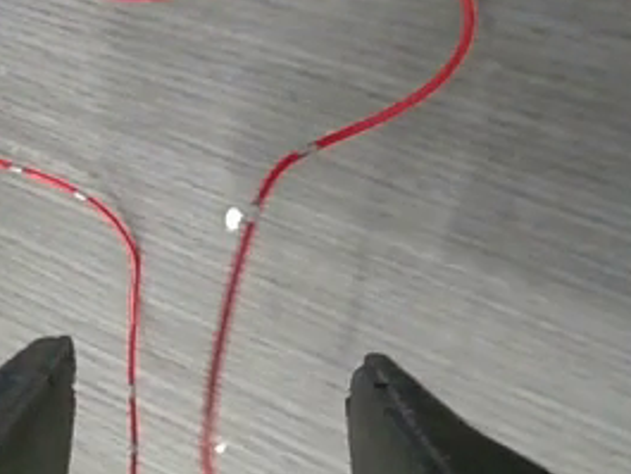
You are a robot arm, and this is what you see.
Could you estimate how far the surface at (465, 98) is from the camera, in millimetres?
around 156 mm
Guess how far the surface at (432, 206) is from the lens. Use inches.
around 6.6 in
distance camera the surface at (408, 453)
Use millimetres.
around 101 mm
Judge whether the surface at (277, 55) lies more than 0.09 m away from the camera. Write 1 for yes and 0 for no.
1
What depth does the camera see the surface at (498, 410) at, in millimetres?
around 180 mm
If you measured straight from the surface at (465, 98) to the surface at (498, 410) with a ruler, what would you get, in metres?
around 0.061 m
